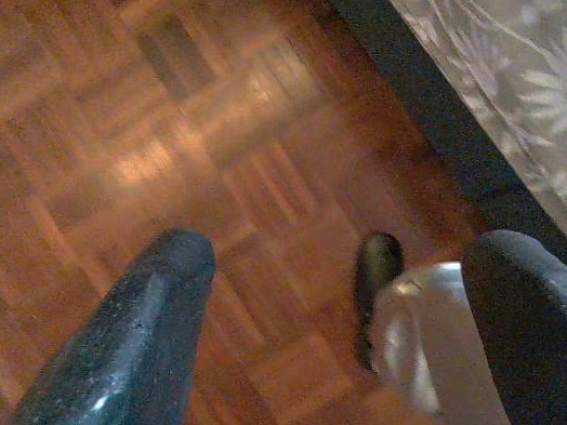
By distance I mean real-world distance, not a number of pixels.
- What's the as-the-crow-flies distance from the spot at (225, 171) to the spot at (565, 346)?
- 63.5 centimeters
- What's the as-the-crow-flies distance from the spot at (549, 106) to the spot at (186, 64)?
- 52.5 centimeters
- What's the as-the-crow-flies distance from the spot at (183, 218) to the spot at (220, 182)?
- 8.0 centimeters
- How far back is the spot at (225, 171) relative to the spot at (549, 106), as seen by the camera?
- 32.0 centimeters
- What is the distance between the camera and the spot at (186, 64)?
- 69.5 centimeters
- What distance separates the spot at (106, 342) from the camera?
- 6.0 centimeters
